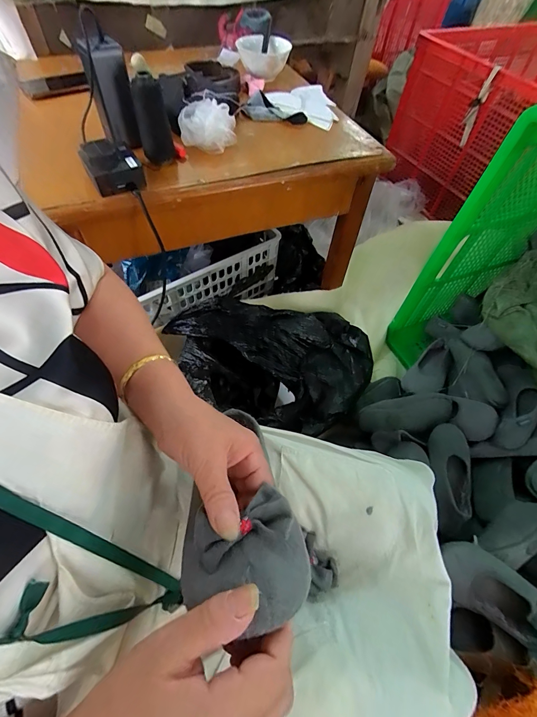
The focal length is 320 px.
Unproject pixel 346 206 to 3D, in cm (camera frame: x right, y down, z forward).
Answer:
(15.8, -30.7, 65.7)

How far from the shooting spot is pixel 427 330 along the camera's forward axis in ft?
3.323

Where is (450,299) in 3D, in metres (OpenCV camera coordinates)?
(0.576, -0.186, 1.024)

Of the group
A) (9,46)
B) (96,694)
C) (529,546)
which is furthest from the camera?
(9,46)

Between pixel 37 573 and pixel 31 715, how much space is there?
11.9cm

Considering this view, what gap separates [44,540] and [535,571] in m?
0.936

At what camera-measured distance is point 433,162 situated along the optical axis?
1341mm

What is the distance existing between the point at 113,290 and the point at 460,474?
2.556ft

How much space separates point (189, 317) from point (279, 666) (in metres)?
0.649

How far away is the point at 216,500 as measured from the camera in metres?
0.237

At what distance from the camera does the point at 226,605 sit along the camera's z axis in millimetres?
194

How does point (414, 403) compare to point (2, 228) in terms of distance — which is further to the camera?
point (414, 403)

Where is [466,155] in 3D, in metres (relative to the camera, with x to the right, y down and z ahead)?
(0.738, -0.758, 1.210)

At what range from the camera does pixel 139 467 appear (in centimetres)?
29.2

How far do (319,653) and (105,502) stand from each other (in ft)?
0.868

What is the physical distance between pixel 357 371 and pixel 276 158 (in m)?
0.513

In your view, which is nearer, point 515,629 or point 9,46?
point 515,629

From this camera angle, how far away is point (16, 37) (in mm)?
719

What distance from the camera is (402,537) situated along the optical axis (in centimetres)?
39.7

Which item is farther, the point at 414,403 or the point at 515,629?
the point at 414,403

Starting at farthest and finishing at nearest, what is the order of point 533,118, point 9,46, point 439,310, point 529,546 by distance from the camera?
point 439,310 → point 9,46 → point 529,546 → point 533,118

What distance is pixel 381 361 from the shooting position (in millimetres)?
1004

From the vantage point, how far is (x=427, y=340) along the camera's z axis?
1056 mm
